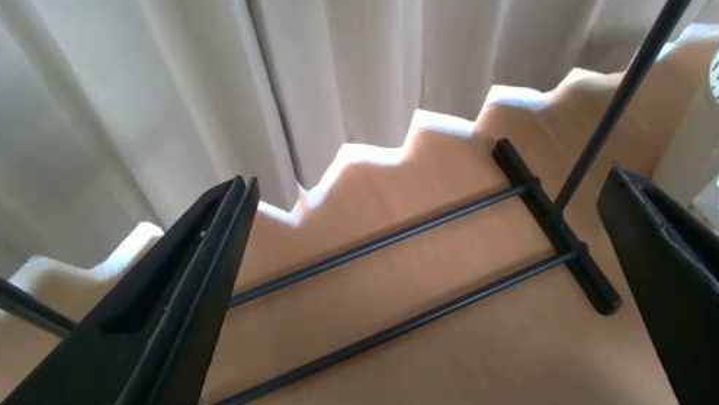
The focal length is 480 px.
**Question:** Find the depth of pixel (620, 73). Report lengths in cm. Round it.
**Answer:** ~113 cm

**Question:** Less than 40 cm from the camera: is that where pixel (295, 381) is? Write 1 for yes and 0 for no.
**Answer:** 0

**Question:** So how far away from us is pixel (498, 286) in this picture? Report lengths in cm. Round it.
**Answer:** ~86 cm

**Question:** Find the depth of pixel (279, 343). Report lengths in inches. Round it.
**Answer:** ~33 in

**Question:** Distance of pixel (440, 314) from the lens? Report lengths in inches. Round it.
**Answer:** ~33 in

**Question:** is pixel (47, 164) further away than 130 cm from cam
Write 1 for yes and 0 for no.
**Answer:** 0

